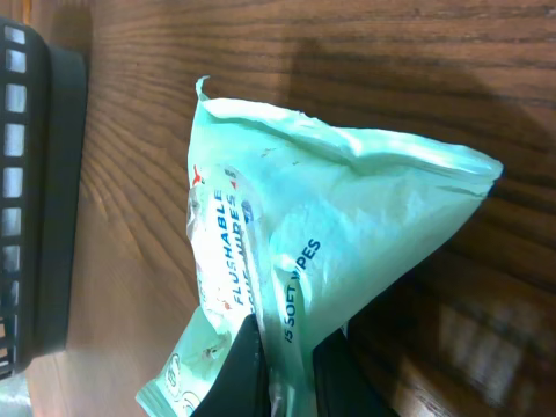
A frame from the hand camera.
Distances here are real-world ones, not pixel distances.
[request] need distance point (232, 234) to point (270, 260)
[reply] 1.5 centimetres
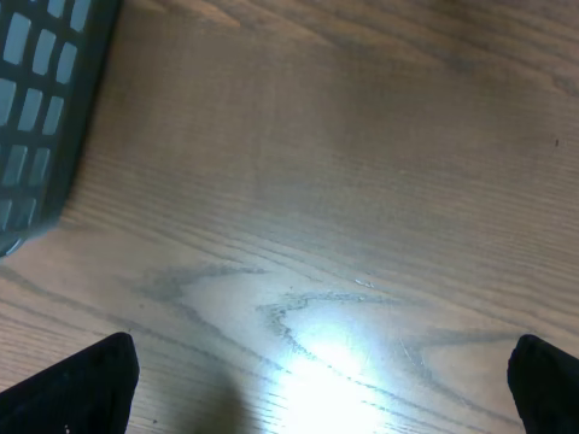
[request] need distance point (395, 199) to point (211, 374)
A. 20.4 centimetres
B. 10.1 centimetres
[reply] A
